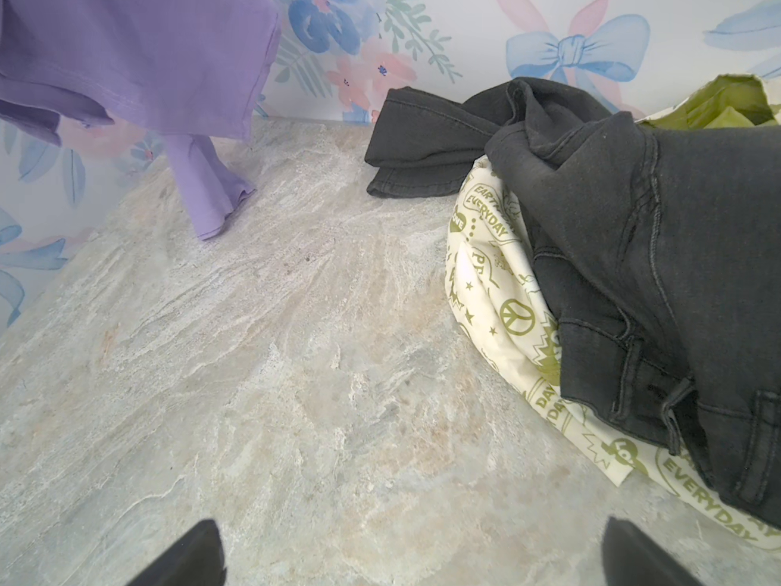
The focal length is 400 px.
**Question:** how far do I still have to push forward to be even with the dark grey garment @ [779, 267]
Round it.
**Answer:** About 14 centimetres, forward only.

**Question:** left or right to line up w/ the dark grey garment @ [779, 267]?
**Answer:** I'd say right.

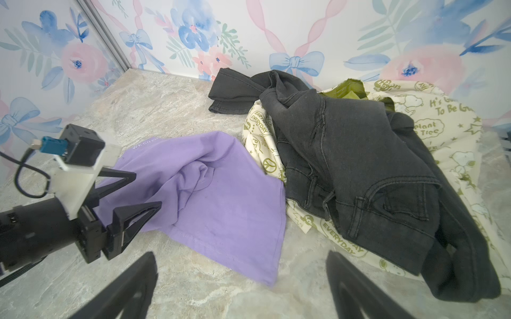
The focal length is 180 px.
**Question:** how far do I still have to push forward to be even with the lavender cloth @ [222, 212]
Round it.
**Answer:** About 22 centimetres, forward only.

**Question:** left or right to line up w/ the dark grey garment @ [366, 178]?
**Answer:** I'd say right.

